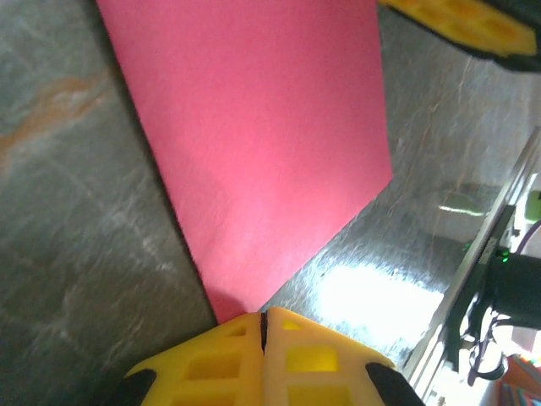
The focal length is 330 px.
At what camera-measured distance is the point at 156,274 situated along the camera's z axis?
0.068m

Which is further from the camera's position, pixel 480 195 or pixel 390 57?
pixel 480 195

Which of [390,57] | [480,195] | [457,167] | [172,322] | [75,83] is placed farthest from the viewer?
[480,195]

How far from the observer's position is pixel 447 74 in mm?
171

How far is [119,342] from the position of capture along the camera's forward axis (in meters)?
0.065

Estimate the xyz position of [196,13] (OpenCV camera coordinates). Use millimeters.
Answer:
(-14, -37, 65)

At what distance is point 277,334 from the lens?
0.246 feet

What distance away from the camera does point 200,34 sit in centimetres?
6.6

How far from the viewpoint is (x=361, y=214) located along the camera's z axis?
0.129 m

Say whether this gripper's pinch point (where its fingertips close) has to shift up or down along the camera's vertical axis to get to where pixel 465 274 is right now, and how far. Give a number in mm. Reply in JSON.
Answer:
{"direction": "down", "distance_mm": 26}

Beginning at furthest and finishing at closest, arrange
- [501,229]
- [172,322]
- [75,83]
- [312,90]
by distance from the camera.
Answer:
1. [501,229]
2. [312,90]
3. [172,322]
4. [75,83]

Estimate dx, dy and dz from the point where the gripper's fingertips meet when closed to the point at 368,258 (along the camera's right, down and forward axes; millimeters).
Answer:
(42, -12, 46)

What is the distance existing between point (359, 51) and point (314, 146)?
38 millimetres

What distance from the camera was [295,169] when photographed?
0.094 m

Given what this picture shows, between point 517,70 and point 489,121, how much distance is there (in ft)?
0.596

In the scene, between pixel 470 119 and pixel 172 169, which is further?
pixel 470 119

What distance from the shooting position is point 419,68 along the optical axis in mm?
145

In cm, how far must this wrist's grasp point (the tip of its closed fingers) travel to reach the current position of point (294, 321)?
1.4

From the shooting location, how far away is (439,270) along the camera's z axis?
22.1 centimetres

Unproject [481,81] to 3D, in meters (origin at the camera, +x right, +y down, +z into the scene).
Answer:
(0.143, -0.081, 0.219)

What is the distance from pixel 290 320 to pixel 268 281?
0.014 metres

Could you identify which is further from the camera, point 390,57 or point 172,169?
point 390,57

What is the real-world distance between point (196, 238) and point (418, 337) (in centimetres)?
19.8

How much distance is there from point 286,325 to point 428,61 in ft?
0.444

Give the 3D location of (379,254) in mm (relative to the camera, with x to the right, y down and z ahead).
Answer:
(50, 22, 147)

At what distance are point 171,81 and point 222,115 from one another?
0.54 inches

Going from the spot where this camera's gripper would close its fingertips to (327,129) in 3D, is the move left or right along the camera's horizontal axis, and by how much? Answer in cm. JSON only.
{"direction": "right", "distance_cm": 1.8}
